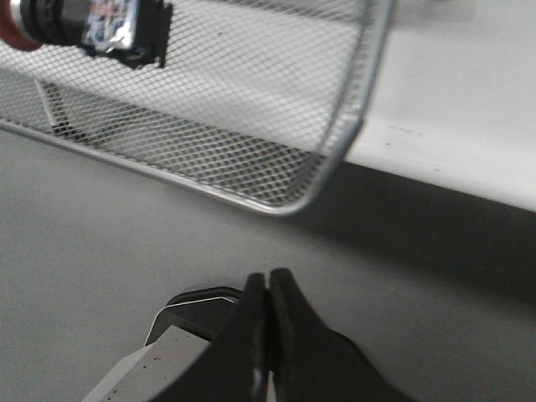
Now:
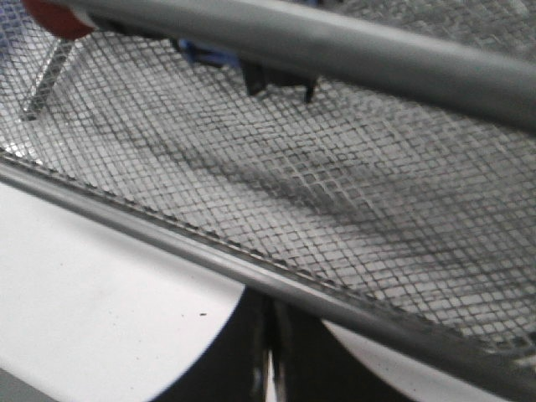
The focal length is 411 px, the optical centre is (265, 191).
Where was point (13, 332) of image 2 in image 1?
[109, 68]
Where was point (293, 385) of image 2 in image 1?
on the gripper
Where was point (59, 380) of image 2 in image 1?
[143, 88]
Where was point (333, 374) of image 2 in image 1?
on the gripper
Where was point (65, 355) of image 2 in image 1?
[144, 74]
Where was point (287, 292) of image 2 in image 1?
on the gripper
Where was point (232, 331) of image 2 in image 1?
on the gripper
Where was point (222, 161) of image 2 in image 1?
out of view
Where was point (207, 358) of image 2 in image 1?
on the gripper
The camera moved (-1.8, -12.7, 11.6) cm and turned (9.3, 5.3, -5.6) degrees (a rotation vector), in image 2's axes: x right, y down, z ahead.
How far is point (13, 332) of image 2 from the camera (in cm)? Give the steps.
Same point in image 1: (109, 68)
Lens distortion: small
Without the rotation = (109, 68) rotated by (-9.3, -5.3, 5.6) degrees = (80, 118)
Shift in y = 118 - 332 = -214 px
Pixels from centre = 118 - 191 = -73 px
Depth = (focal length * move down - pixels from centre * move ahead) / shift = (411 * (-12.7) - (-73) * 11.6) / (-214) = (-5219.7 - (-846.8)) / (-214) = -4372.9 / (-214) = 20.4 cm
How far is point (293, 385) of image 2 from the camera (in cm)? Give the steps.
Same point in image 1: it moves with the camera, so can't triangulate
Depth by eye: about 6.3 cm
